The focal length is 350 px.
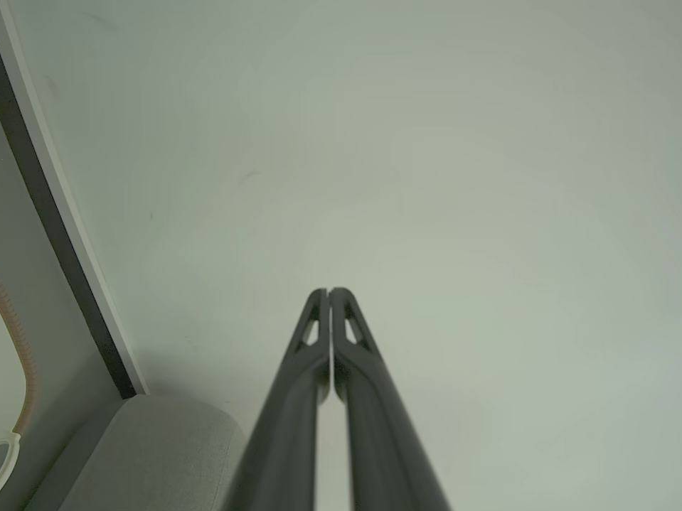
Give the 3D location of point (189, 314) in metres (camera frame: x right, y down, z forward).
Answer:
(-0.307, 0.120, 0.681)

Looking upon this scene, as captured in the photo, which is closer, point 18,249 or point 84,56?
point 84,56

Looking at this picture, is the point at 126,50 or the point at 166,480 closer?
the point at 126,50

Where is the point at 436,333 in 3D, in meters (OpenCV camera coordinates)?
(0.197, 0.162, 0.718)

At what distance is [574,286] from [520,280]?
4.11 inches

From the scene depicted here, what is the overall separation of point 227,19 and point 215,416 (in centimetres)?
66.4

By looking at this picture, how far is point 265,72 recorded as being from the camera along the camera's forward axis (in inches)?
18.71

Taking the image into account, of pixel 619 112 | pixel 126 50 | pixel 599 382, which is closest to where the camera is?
pixel 126 50

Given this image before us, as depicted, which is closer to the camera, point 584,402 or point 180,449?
point 180,449

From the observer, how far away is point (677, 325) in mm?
697

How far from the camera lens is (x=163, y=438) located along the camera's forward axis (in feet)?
1.893

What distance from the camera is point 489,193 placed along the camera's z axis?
572mm

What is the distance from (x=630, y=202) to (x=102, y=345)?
1.039 meters

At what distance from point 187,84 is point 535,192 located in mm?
553

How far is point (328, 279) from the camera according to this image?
2.121ft

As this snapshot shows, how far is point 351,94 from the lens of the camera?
0.494 metres

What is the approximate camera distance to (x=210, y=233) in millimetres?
592

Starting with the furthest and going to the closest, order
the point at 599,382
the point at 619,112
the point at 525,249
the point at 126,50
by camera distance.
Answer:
the point at 599,382
the point at 525,249
the point at 619,112
the point at 126,50

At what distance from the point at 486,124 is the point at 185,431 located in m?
0.717

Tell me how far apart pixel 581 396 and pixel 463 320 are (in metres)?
0.386

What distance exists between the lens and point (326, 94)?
492 mm

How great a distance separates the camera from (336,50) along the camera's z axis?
46.7cm

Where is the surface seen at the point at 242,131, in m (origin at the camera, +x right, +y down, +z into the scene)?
(-0.146, -0.185, 0.512)
